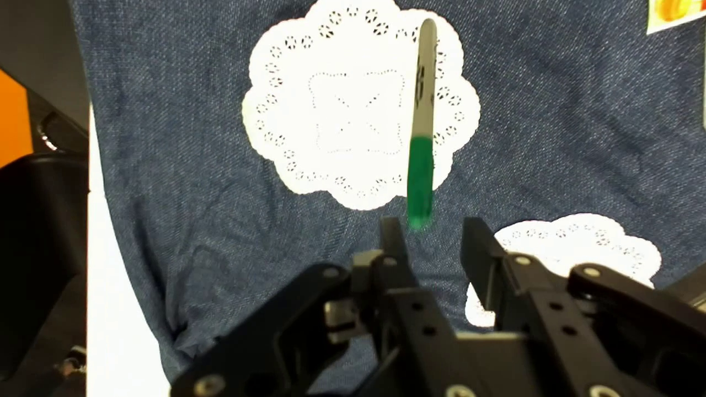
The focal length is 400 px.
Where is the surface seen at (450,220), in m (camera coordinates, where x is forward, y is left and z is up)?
(0.512, -0.119, -0.027)

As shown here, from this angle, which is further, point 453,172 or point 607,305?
point 453,172

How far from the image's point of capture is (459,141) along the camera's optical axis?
446 mm

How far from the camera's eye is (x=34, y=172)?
893mm

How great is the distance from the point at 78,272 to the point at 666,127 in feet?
4.01

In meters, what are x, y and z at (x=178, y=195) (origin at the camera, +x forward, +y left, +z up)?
(0.535, 0.234, 0.005)

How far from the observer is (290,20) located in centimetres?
39.3

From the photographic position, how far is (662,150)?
41.9 cm

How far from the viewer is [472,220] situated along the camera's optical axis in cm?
16.2

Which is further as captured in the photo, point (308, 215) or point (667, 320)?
point (308, 215)

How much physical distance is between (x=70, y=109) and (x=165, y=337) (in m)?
0.50

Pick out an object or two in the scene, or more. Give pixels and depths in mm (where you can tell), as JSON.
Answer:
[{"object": "green marker", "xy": [423, 124]}, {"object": "white doily", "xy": [353, 110], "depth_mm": 439}]

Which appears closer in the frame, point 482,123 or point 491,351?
point 491,351

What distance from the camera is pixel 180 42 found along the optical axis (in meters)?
0.42

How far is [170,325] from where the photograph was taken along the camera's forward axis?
0.64m

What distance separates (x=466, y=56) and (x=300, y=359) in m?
0.36

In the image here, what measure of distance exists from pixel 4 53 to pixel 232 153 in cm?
61.2

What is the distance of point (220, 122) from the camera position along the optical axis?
0.47 meters
